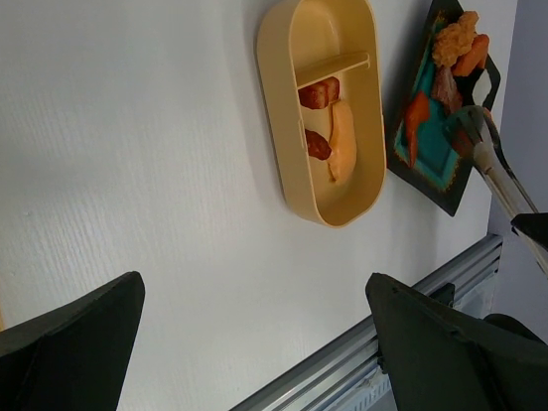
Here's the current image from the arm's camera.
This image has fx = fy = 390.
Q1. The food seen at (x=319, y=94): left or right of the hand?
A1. right

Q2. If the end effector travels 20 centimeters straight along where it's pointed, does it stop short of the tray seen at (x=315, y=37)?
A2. yes

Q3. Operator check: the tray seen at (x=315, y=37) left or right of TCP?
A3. right

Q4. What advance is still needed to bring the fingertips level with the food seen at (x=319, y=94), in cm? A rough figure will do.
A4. about 21 centimeters

